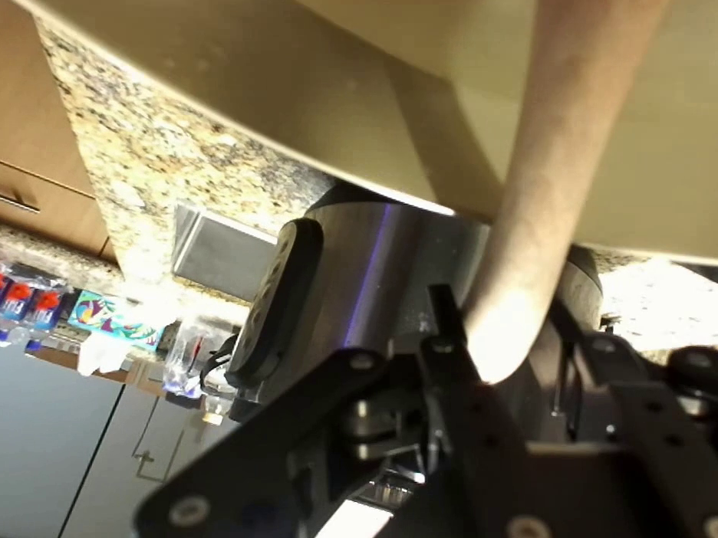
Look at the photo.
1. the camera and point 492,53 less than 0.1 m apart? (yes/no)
No
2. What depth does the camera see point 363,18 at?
Around 149 mm
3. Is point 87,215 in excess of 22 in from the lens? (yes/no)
Yes
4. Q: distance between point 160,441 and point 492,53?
Around 5230 mm
